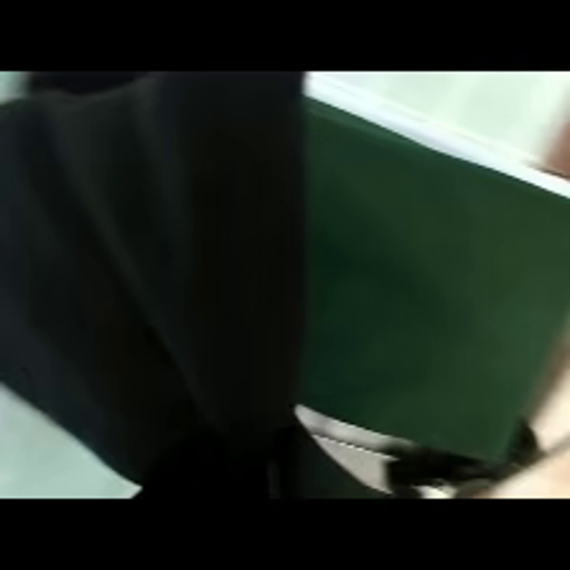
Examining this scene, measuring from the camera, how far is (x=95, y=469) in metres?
0.486
